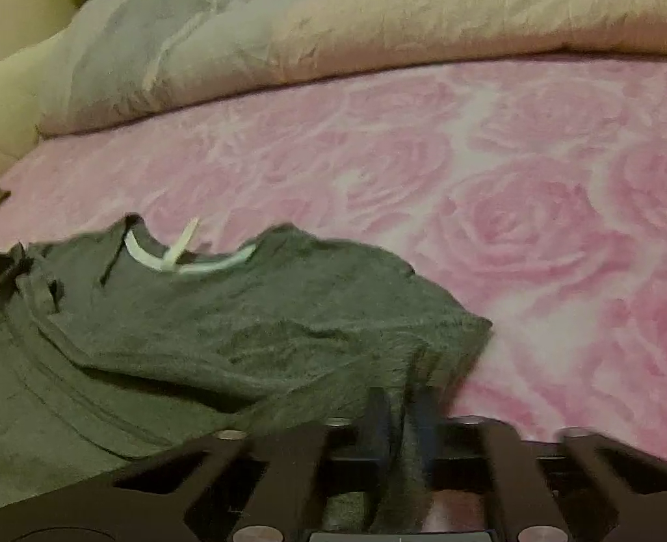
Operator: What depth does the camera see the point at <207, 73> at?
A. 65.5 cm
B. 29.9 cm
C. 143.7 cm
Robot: A.
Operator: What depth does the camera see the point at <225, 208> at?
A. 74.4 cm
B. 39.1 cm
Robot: B.
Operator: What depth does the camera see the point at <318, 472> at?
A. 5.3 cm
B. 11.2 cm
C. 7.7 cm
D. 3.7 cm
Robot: C.
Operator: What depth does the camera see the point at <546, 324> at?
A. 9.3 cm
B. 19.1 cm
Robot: B.
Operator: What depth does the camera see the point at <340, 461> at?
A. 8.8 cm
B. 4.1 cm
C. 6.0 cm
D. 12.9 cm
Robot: A.
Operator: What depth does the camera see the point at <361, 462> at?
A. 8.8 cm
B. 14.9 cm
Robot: A.
